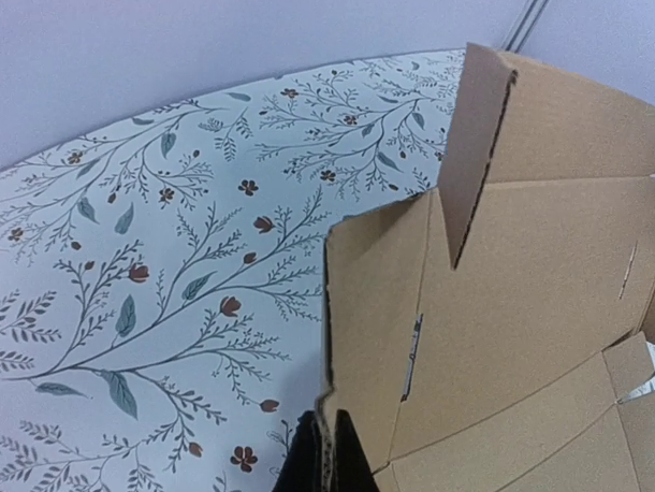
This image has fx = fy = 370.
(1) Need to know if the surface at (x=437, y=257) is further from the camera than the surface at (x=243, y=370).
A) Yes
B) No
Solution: B
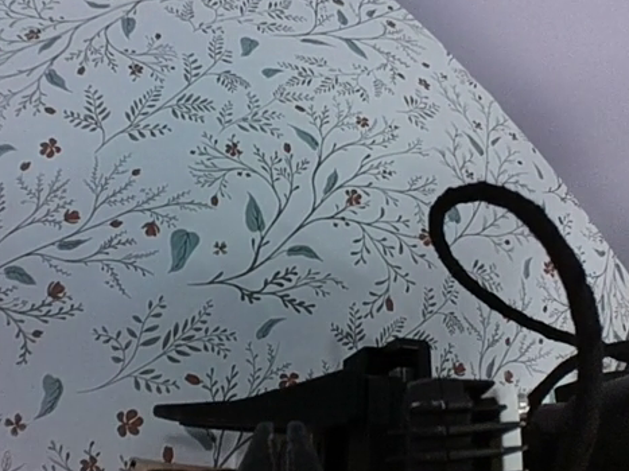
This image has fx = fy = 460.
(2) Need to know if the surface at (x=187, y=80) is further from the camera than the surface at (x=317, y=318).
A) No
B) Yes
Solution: B
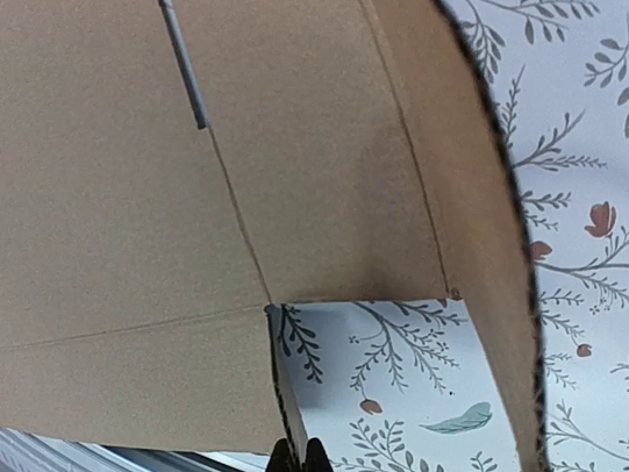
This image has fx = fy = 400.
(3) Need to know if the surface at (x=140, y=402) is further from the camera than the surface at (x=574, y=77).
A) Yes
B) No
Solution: A
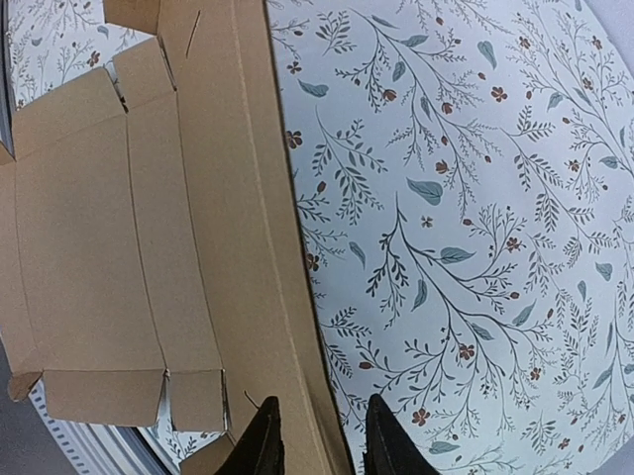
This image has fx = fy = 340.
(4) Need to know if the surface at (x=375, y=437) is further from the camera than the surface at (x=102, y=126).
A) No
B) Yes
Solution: A
